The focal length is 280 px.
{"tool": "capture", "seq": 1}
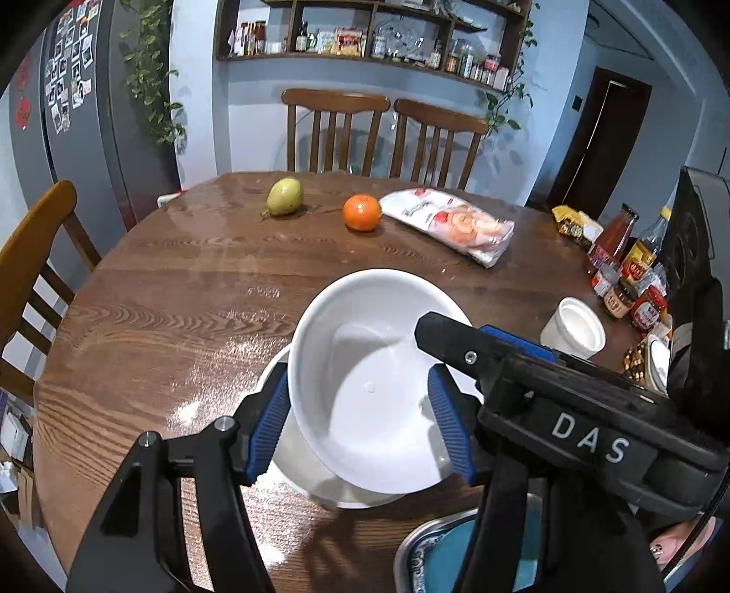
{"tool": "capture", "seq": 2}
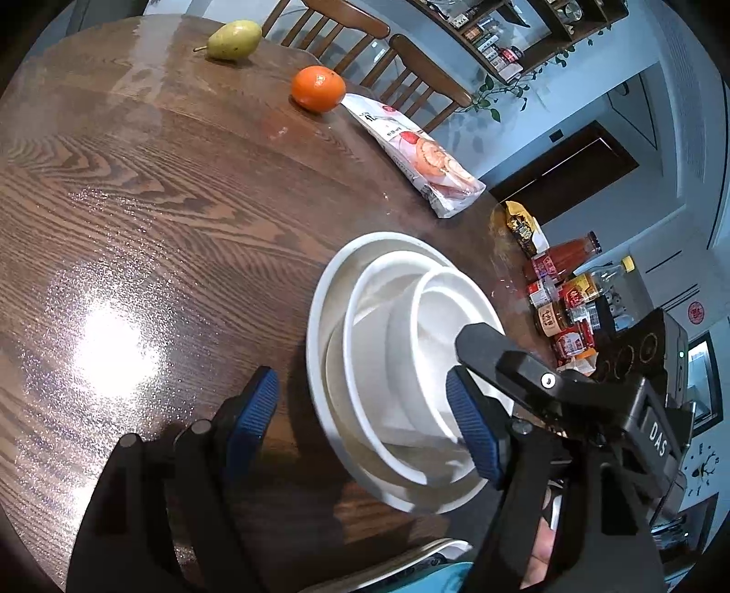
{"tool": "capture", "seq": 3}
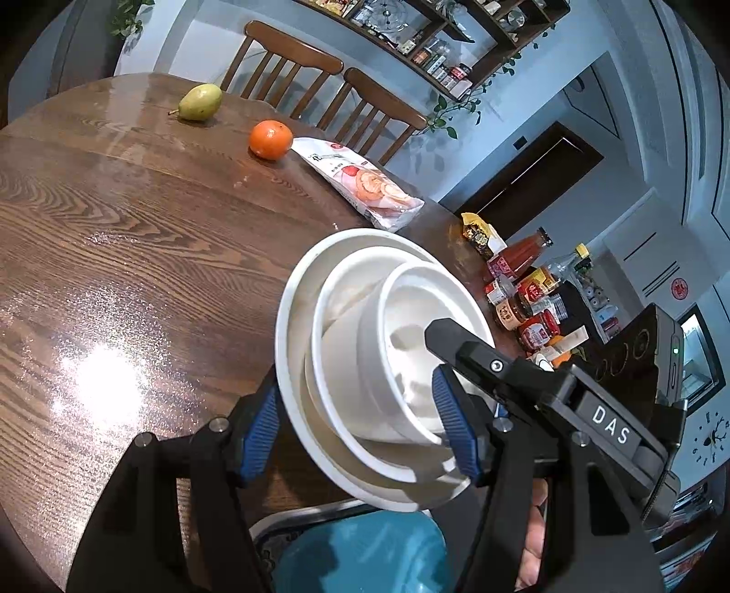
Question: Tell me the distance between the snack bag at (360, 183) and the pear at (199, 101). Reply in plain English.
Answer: Straight-line distance, the snack bag at (360, 183) to the pear at (199, 101): 9.9 inches.

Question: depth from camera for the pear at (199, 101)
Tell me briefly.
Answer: The depth at the pear at (199, 101) is 9.5 inches.

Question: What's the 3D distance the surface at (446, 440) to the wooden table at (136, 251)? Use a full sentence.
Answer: A straight line from the surface at (446, 440) to the wooden table at (136, 251) would be 9.1 inches long.

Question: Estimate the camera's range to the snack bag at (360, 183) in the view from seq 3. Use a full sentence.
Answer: The estimated depth of the snack bag at (360, 183) in the view from seq 3 from the camera is 13.9 inches.

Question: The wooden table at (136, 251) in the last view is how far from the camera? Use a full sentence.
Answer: The camera sees the wooden table at (136, 251) in the last view at a depth of 6.1 inches.

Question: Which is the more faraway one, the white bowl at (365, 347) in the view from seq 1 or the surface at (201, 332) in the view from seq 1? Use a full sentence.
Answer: Looking at the white bowl at (365, 347) in the view from seq 1 and the surface at (201, 332) in the view from seq 1, the one further back is the surface at (201, 332) in the view from seq 1.

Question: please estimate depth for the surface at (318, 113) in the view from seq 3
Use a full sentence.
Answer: The surface at (318, 113) in the view from seq 3 appears at a camera distance of 40.9 inches.

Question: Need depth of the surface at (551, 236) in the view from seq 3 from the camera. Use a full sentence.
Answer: The camera sees the surface at (551, 236) in the view from seq 3 at a depth of 89.4 inches.

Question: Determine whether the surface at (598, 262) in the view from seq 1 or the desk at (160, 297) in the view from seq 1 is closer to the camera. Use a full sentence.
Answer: In the depth comparison of the surface at (598, 262) in the view from seq 1 and the desk at (160, 297) in the view from seq 1, the closer one is the desk at (160, 297) in the view from seq 1.

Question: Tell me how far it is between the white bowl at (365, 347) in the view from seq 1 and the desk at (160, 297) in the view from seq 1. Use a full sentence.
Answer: The white bowl at (365, 347) in the view from seq 1 and the desk at (160, 297) in the view from seq 1 are 10.6 inches apart.

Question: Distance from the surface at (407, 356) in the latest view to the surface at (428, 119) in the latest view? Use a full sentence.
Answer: The 3D distance between the surface at (428, 119) in the latest view and the surface at (407, 356) in the latest view comes to 51.9 inches.

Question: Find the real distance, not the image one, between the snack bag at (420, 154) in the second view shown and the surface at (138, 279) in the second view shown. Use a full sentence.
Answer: The snack bag at (420, 154) in the second view shown and the surface at (138, 279) in the second view shown sit about 11.3 inches from each other.

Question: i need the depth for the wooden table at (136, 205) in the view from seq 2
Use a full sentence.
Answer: The wooden table at (136, 205) in the view from seq 2 sits 4.1 inches from the camera.

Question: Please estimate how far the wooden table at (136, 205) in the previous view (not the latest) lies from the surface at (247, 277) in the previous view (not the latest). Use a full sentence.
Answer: Going straight from the wooden table at (136, 205) in the previous view (not the latest) to the surface at (247, 277) in the previous view (not the latest) covers 3.1 inches.

